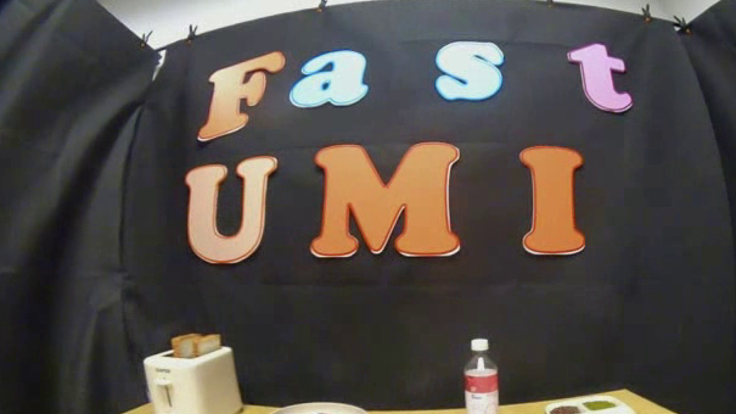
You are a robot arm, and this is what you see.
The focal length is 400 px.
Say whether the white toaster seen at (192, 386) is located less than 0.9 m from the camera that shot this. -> yes
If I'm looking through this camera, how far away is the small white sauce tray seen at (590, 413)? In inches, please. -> 21 in
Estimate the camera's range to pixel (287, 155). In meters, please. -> 1.03 m
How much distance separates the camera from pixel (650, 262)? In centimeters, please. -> 77 cm
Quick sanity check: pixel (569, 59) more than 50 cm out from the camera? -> yes
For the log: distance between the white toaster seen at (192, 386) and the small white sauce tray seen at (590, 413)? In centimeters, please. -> 71 cm
